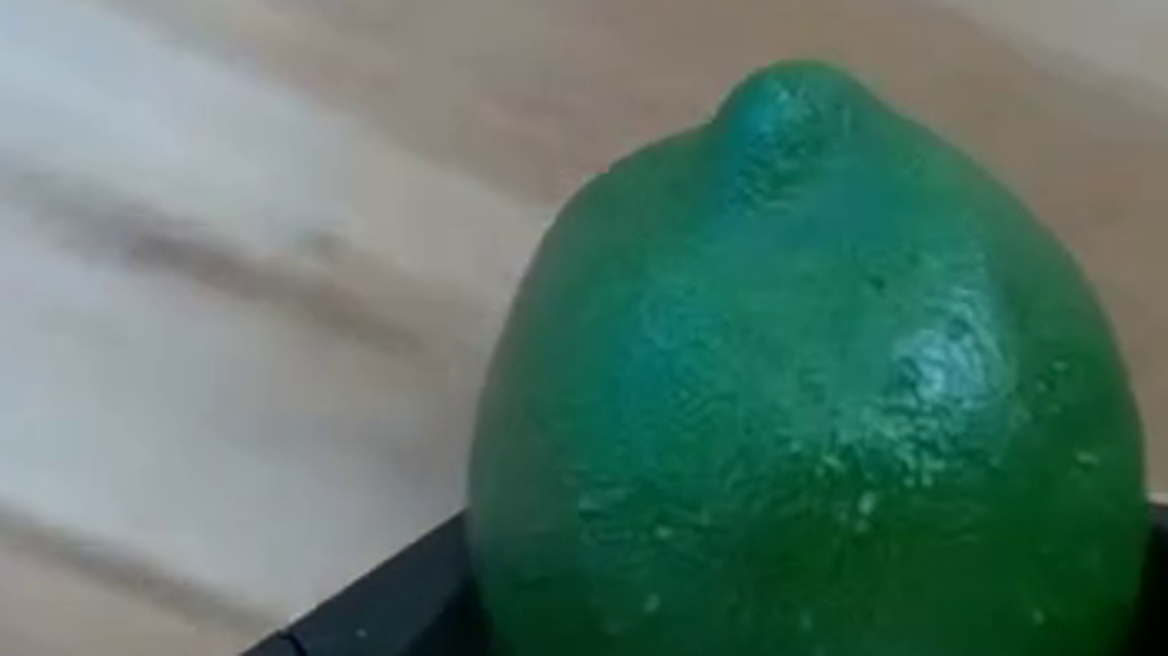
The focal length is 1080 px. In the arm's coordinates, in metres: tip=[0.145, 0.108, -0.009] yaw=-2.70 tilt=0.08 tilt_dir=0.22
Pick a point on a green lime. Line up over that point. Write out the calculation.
Green lime: pixel (806, 487)
Going straight down, the gripper lands at: (785, 532)
Offset right in the image ≈ 0.000 m
Offset up in the image ≈ 0.022 m
Image right, in the arm's axes = (cos(yaw), sin(yaw)) = (cos(-2.70), sin(-2.70)) = (-0.904, -0.427)
Image up, in the arm's axes = (-sin(yaw), cos(yaw)) = (0.427, -0.904)
Move = offset right × image right + offset up × image up = 0.000 × (-0.904, -0.427) + 0.022 × (0.427, -0.904) = (0.009, -0.020) m
Target = tip + move = (0.145, 0.108) + (0.009, -0.020) = (0.154, 0.088) m
Distance to move = √(0.009² + (-0.020)²) = 0.022 m
Lined up already (within 0.02 m)? 0.022 ≥ 0.02, so no
